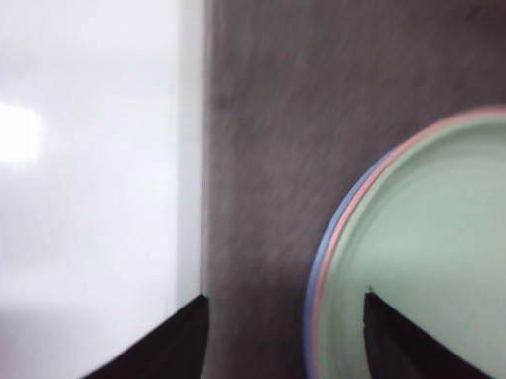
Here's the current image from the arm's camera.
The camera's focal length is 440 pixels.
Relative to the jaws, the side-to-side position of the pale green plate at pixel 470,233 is 10.2cm right.
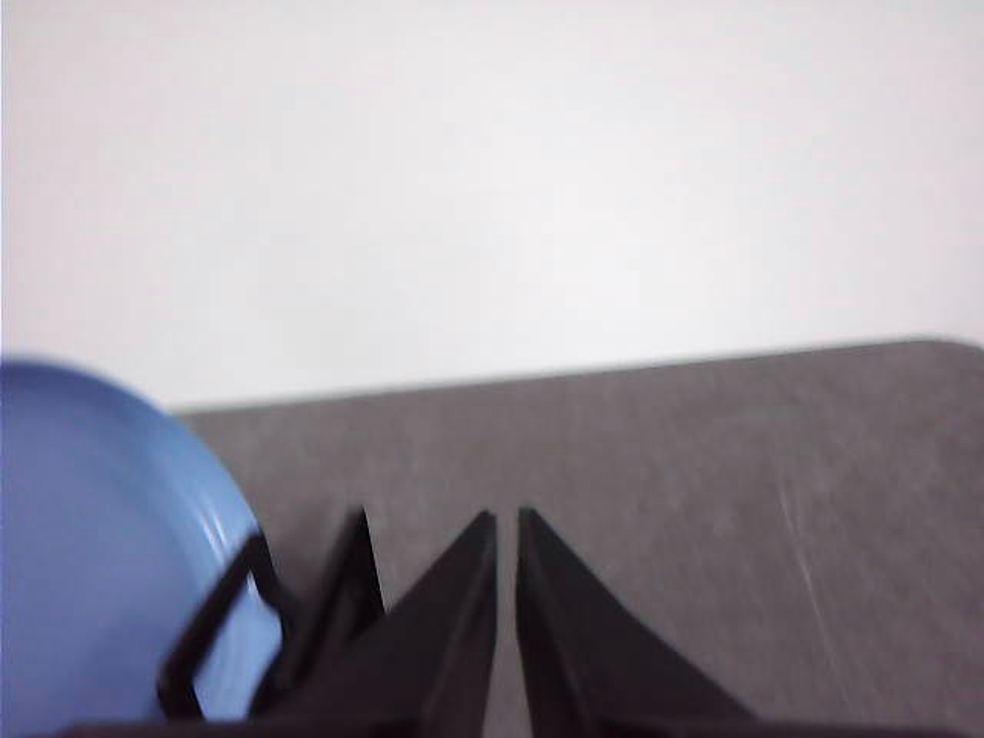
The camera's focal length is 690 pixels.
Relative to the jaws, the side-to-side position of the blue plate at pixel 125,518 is 18.9cm left.
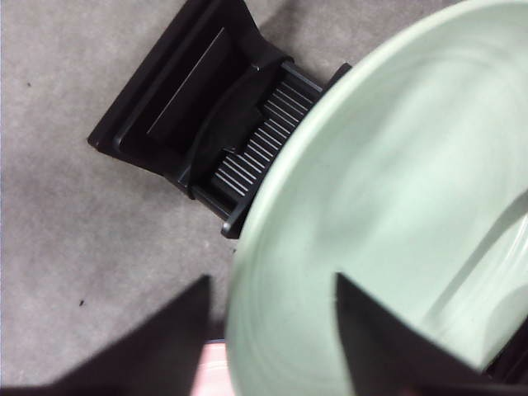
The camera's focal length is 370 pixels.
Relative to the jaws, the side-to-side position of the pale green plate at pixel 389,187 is 4.7cm right.
